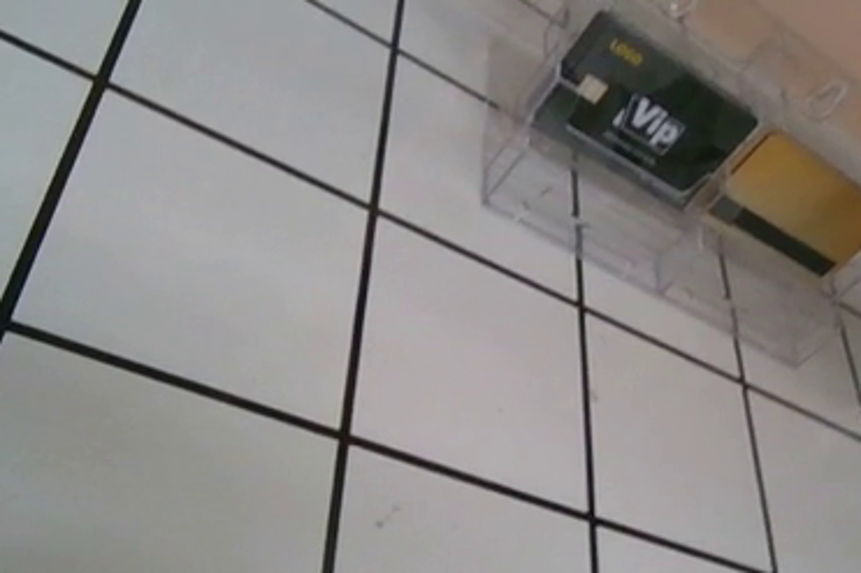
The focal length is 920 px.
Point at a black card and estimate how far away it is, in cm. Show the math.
Position in the image: (641, 119)
Opposite edges: (610, 163), (678, 64)
Size in the image = √((678 - 610)² + (163 - 64)²) = 120 px
True size ≈ 5.1 cm
Distance from the camera = focal length × true size / size in the image = 920 × 5.1 / 120 = 39.1 cm
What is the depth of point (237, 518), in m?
0.25
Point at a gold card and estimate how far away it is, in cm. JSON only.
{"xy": [804, 200], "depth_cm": 43.6}
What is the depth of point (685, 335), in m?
0.43
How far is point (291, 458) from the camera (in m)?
0.27
